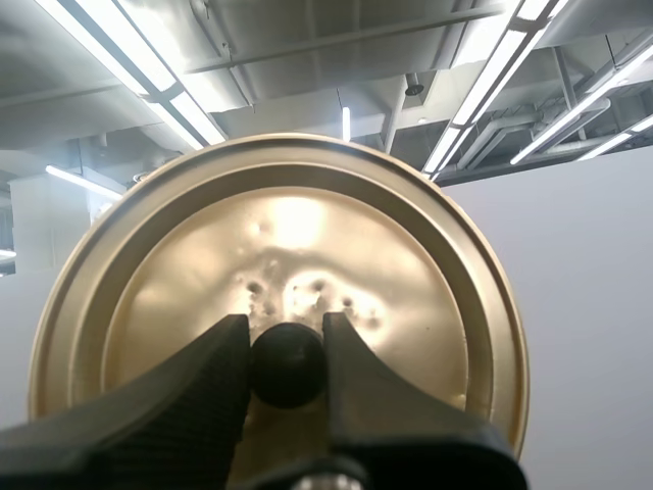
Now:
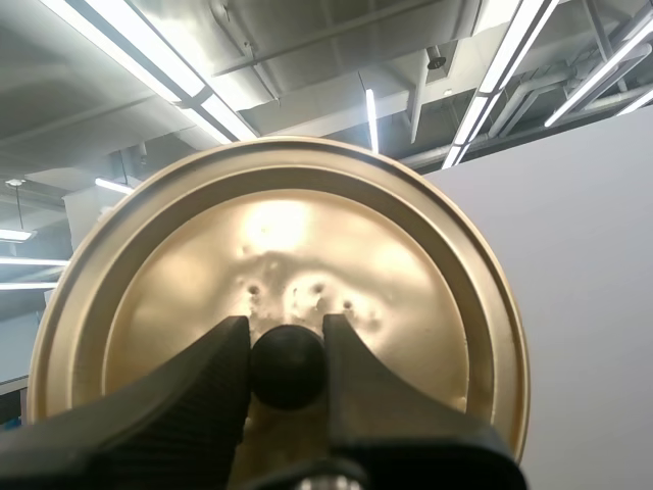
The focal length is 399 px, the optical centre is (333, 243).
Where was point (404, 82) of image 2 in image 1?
[381, 105]
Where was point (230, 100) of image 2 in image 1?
[201, 100]
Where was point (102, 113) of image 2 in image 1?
[60, 96]
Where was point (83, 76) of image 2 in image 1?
[42, 53]
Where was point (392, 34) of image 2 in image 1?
[373, 55]
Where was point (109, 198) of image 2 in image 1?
[62, 188]
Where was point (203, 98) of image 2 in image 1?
[173, 94]
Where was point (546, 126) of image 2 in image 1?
[512, 163]
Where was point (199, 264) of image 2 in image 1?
moved
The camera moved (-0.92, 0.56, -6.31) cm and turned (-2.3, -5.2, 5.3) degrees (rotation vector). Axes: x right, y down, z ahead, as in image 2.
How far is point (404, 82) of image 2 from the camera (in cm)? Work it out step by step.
Same point in image 1: (381, 105)
Lens distortion: small
With the camera's turn undone = (381, 105) rotated by (2.3, 5.2, -5.3) degrees = (405, 79)
Shift in y = 79 − 82 = -3 px, too small to triangulate
Depth by eye ≈ 329.6 cm
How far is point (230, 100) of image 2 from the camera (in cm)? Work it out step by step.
Same point in image 1: (201, 100)
Lens distortion: small
With the camera's turn undone = (201, 100) rotated by (2.3, 5.2, -5.3) degrees = (225, 97)
Shift in x = 225 − 230 = -5 px, too small to triangulate
Depth by eye ≈ 253.6 cm
